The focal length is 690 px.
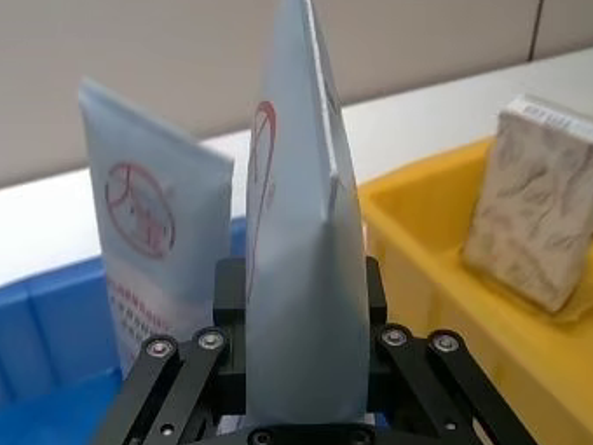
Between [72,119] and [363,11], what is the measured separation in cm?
25.1

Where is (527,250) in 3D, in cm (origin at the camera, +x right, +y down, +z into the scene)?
(12.9, 1.5, 38.9)

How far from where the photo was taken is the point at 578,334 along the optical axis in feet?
1.281

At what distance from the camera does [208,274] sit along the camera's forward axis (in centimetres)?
24.2

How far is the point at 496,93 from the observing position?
0.633 m

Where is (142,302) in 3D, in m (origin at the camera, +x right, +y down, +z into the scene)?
(-0.061, 0.031, 0.268)

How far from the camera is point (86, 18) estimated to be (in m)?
0.457

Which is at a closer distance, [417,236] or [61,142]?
[417,236]

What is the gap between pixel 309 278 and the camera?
11.7cm

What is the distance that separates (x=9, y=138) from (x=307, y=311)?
419mm

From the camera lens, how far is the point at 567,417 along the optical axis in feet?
0.905

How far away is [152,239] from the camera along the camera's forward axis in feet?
0.818

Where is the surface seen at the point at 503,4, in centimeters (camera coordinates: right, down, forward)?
(18.8, -19.9, 62.4)

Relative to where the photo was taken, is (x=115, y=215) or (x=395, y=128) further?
(x=395, y=128)

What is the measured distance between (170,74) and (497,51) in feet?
1.069

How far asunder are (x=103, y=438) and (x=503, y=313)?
31.4 centimetres

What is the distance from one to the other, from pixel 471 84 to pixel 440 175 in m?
0.274

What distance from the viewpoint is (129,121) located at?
237mm

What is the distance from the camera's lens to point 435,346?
0.152 metres

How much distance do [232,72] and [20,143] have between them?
0.559 ft

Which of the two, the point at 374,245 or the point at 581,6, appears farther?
the point at 581,6

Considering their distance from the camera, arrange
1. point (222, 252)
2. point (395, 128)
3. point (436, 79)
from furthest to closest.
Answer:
point (436, 79) → point (395, 128) → point (222, 252)

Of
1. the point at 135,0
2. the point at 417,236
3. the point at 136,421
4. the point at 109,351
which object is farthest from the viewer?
the point at 135,0
